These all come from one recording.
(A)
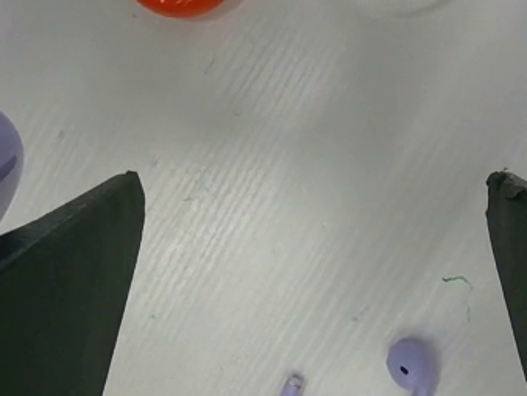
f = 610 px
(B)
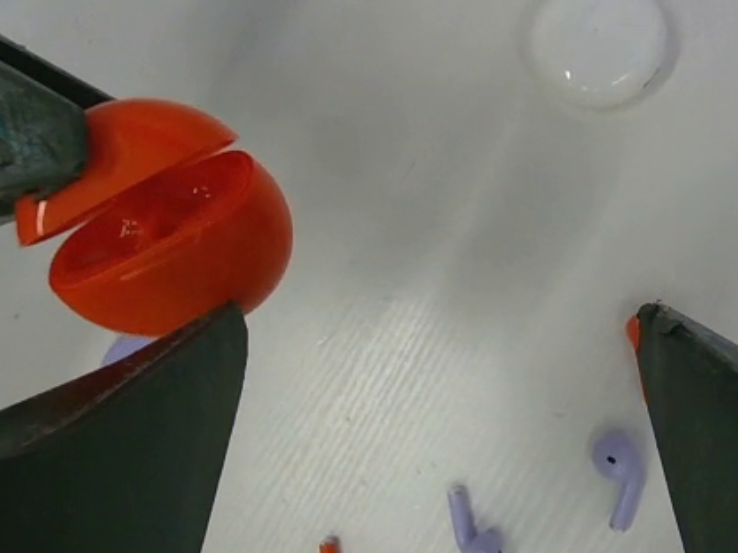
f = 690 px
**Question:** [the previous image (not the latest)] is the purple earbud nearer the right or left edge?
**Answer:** right

